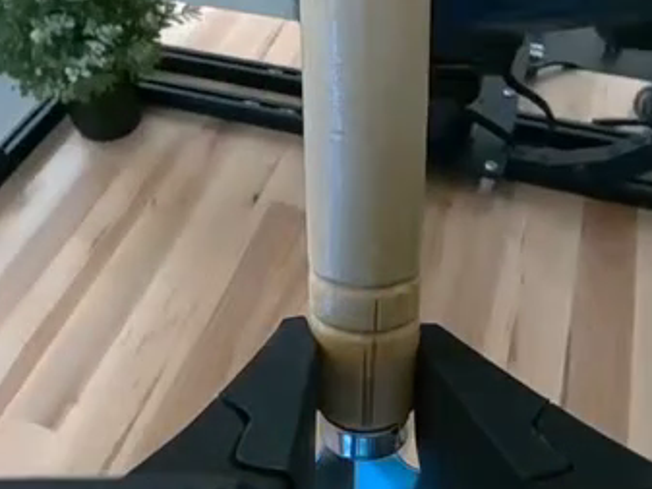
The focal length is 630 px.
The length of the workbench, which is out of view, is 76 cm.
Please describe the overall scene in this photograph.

A pale, cylindrical wooden handle with a metal collar at its lower end stands out in the centre of the view, between two black gripper fingers. Beneath it is a light wood-plank floor. A leafy plant in a dark pot and some black framework are visible in the background.

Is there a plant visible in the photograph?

Yes, a plant is visible.

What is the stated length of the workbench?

The stated length of the workbench is 76 cm.

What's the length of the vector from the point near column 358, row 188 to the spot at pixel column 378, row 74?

1.5 centimeters.

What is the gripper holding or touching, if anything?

A pale wooden handle

